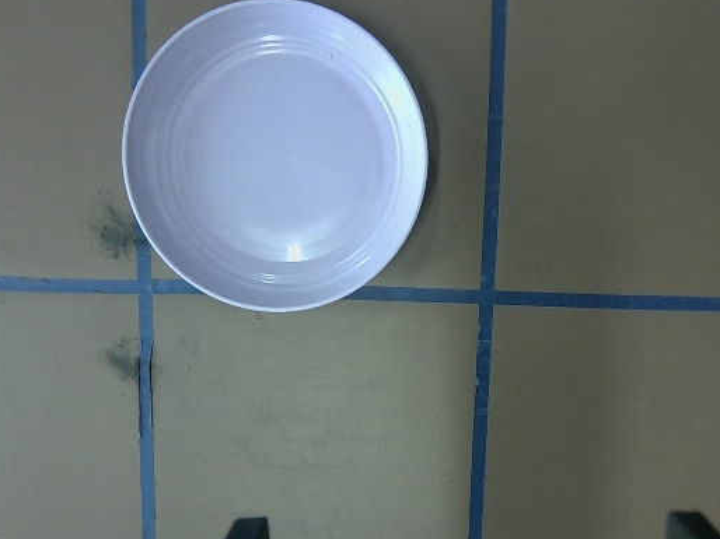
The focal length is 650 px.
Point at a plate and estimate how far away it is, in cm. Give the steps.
Pixel: (276, 147)
Edges: (122, 154), (426, 154)
Size in pixels = 426 - 122 = 304 px
True size ≈ 19.7 cm
Distance from the camera = focal length · true size / size in pixels = 650 · 19.7 / 304 = 42.1 cm
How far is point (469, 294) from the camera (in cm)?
44.6
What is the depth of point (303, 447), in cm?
46.4
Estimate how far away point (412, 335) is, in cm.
45.1
